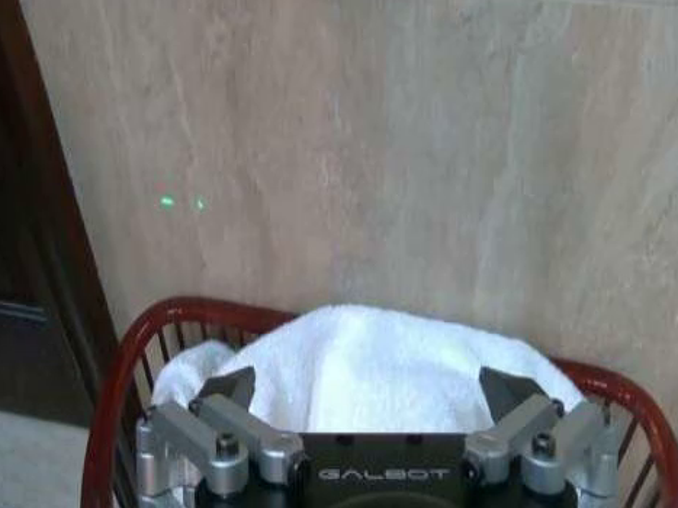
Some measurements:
**Question:** what is distance of the spot at pixel (485, 276) to the camera
**Answer:** About 0.330 m

**Question:** What's the z-distance of the spot at pixel (610, 63) from the camera?
**Answer:** About 0.249 m

**Question:** Looking at this photo, what's the depth of the spot at pixel (182, 170)?
**Answer:** About 0.336 m

**Question:** Compare the depth of the spot at pixel (504, 51) and the spot at pixel (514, 457); which is closer to the camera?
**Answer:** The spot at pixel (514, 457)

**Question:** Measured from the camera, is the spot at pixel (337, 58) farther than the spot at pixel (5, 330)? (yes/no)
**Answer:** No

**Question:** Please compute the straight-line distance between the spot at pixel (337, 58) and the spot at pixel (182, 170).
**Answer:** About 0.134 m

**Question:** I'd like to know the distance between the spot at pixel (514, 457) and the spot at pixel (485, 276).
**Answer:** About 0.201 m

**Question:** For the log: distance between the spot at pixel (504, 51) and the spot at pixel (5, 330)?
**Answer:** About 0.697 m

